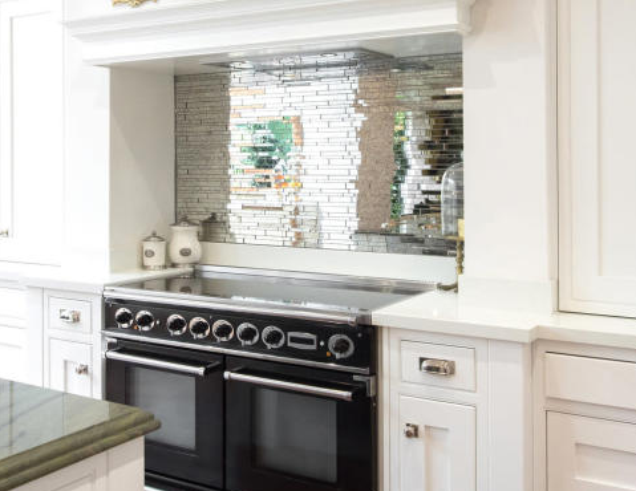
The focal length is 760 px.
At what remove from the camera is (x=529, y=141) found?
87.7 inches

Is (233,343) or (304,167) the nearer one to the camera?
(233,343)

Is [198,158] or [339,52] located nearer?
[339,52]

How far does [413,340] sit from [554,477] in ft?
1.81

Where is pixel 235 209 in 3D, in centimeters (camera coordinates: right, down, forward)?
(-36, -17, 347)

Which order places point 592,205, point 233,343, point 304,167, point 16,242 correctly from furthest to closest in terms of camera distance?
point 16,242 > point 304,167 > point 233,343 > point 592,205

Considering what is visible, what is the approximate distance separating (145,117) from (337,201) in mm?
990

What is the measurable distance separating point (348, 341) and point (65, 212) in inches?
66.1

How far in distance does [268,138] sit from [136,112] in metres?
0.60

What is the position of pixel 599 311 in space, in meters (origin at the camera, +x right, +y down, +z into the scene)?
(0.84, 0.20, 2.21)

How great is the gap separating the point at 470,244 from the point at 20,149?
92.3 inches

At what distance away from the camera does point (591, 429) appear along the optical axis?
6.85 ft

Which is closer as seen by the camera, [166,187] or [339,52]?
[339,52]

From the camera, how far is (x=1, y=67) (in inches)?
149

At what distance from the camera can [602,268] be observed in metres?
2.19

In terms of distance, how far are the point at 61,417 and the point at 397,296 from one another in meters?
1.61

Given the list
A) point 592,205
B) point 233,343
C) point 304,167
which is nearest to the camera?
point 592,205

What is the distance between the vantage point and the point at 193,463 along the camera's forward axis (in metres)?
2.83

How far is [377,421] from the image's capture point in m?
2.39

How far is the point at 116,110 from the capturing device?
3330 mm

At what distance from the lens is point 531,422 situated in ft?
7.06

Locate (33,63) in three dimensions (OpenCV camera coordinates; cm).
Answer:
(-129, -85, 365)

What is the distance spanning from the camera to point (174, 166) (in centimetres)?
365
